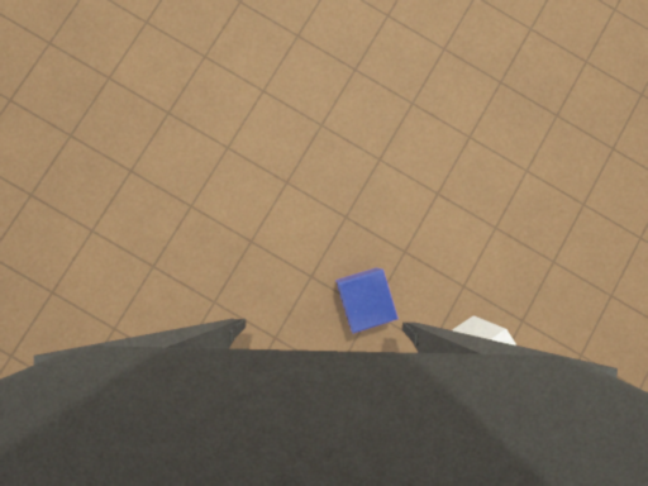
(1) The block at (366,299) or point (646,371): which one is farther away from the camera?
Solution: point (646,371)
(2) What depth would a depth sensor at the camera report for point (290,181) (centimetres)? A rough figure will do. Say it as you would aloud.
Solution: eighteen centimetres
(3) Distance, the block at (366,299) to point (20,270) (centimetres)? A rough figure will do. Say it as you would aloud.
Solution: twenty-six centimetres
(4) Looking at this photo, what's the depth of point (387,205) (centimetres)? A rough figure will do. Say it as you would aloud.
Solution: eighteen centimetres
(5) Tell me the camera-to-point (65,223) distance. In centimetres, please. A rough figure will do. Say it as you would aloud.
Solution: seventeen centimetres
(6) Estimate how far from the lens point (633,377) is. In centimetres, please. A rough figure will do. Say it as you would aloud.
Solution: eighteen centimetres
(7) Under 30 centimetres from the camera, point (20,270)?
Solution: yes
